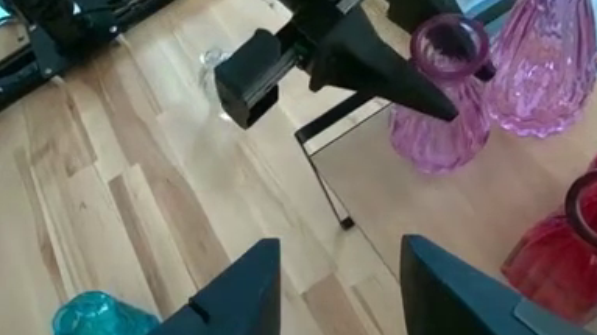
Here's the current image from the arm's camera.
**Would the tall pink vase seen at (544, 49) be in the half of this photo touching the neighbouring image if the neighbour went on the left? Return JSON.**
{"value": "no"}

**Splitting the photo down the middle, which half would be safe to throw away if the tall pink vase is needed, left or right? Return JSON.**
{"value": "left"}

